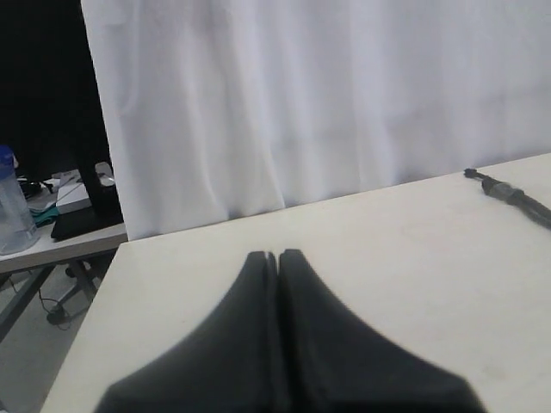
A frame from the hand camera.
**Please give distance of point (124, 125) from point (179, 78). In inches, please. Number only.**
4.6

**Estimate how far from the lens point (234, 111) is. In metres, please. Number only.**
0.648

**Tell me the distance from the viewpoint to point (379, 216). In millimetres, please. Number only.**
646

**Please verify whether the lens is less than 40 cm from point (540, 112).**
no

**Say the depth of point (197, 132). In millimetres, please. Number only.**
654

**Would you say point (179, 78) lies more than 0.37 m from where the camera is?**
yes

